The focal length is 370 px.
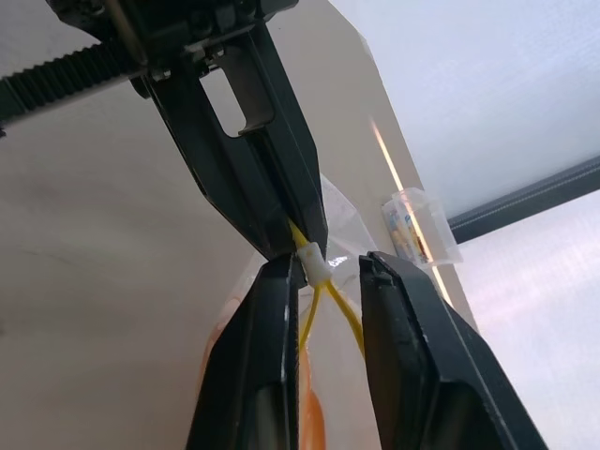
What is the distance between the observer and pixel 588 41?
0.717 metres

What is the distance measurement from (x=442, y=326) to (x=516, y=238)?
82.7 cm

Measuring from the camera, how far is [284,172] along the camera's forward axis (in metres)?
0.102

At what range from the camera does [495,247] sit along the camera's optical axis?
2.575 ft

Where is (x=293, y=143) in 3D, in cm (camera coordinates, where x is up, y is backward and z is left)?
(2.3, -10.3, 0.0)

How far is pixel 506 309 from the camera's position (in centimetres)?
73.2

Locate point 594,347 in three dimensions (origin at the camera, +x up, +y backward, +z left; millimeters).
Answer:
(-207, -628, -515)

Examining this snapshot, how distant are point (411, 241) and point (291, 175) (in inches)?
14.72

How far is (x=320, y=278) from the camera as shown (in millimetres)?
102

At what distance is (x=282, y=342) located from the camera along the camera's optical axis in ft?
0.211

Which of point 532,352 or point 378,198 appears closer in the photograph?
point 378,198

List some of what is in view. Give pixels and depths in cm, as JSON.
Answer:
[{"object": "white slider", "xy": [314, 264], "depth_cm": 10.2}]

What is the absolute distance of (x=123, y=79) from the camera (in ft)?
0.297

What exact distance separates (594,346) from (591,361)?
0.086ft

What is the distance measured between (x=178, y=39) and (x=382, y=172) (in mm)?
464

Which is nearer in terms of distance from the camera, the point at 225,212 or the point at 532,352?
the point at 225,212

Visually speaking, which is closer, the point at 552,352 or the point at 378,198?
the point at 378,198

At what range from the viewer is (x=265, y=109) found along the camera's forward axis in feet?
0.339
